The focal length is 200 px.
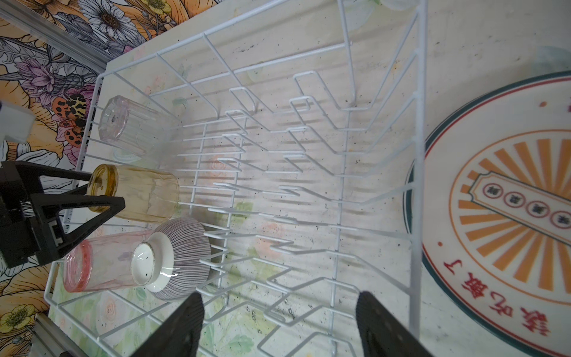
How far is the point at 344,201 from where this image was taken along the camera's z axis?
0.749ft

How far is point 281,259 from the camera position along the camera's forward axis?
256 millimetres

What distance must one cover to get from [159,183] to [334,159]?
0.264 m

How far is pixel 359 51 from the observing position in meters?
0.253

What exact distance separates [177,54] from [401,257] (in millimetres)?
551

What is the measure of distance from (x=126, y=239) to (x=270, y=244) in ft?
0.721

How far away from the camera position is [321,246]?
9.27 inches

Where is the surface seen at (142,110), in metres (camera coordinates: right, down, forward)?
(-0.205, -0.109, 0.296)

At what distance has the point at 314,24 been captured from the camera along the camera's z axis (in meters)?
0.292

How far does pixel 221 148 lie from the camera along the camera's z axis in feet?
1.103

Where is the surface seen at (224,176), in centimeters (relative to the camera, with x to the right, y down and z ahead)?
(-8.9, -1.8, 32.2)

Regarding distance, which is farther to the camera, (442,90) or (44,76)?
(44,76)

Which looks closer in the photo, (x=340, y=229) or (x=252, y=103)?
(x=340, y=229)

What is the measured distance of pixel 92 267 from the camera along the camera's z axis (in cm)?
25.6

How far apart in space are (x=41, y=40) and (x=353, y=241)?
0.918 meters

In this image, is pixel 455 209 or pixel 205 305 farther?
pixel 205 305

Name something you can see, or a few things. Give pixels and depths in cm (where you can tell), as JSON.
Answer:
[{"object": "table", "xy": [469, 46], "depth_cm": 20.2}, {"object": "dish rack", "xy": [419, 155]}]

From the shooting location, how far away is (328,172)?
0.244 meters
